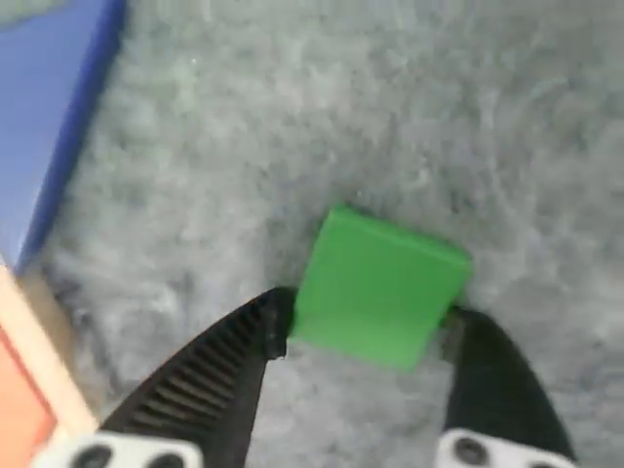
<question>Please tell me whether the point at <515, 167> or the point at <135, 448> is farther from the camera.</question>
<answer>point at <515, 167></answer>
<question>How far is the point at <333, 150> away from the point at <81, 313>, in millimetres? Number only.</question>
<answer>79</answer>
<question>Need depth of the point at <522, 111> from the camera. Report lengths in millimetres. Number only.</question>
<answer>96</answer>
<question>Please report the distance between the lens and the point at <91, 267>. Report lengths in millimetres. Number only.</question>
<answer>112</answer>
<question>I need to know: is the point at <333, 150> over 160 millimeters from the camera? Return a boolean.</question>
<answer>false</answer>
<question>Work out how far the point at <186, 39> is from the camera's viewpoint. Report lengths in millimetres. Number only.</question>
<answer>93</answer>
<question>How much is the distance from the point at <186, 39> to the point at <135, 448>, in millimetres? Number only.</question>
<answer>78</answer>
